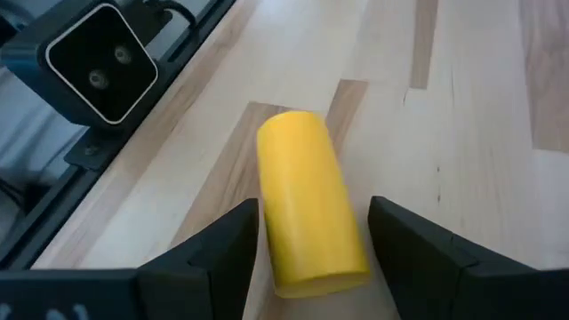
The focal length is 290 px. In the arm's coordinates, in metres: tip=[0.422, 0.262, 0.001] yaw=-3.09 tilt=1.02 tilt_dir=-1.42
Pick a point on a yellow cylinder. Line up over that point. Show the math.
Yellow cylinder: at (318, 261)
Going straight down, the gripper lands at: (316, 210)
Gap right in the picture ≈ 0.001 m
Gap up in the picture ≈ -0.025 m
Picture right, in the arm's axes = (cos(yaw), sin(yaw)) = (cos(-3.09), sin(-3.09)) = (-0.999, -0.052)
Picture up, in the arm's axes = (-sin(yaw), cos(yaw)) = (0.052, -0.999)
Move = gap right × picture right + gap up × picture up = 0.001 × (-0.999, -0.052) + (-0.025) × (0.052, -0.999) = (-0.002, 0.025) m
Target = tip + move = (0.422, 0.262) + (-0.002, 0.025) = (0.420, 0.287) m
Length of the move = √((-0.002)² + 0.025²) = 0.025 m
Lined up before the move (within 0.02 m)? 0.025 ≥ 0.02, so no
